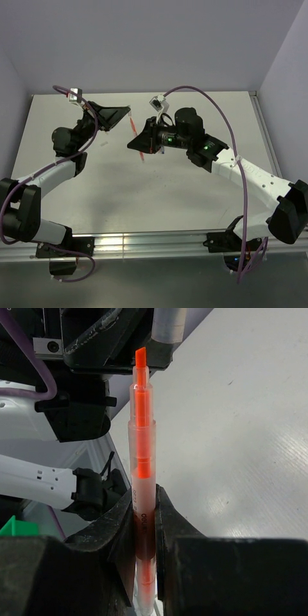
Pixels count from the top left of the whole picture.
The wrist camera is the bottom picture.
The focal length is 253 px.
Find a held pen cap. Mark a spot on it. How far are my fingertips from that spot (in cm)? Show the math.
Where the fingertips would meet: pixel (146, 491), depth: about 14.9 cm
Held pen cap: pixel (167, 324), depth: about 7.8 cm
Ahead = object depth - fingertip depth = 7.8 - 14.9 = -7.1 cm
Right of the fingertips: about 0.9 cm
Down from the fingertips: about -6.1 cm
Straight-line distance = sqrt(ahead^2 + right^2 + down^2) = sqrt((-7.1)^2 + 0.9^2 + (-6.1)^2) = 9.4 cm
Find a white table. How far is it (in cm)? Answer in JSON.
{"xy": [266, 449], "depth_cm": 41.3}
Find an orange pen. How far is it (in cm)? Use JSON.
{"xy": [141, 423], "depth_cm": 8.8}
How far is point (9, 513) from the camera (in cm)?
84.6
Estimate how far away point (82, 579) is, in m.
0.042
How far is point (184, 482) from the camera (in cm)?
49.6
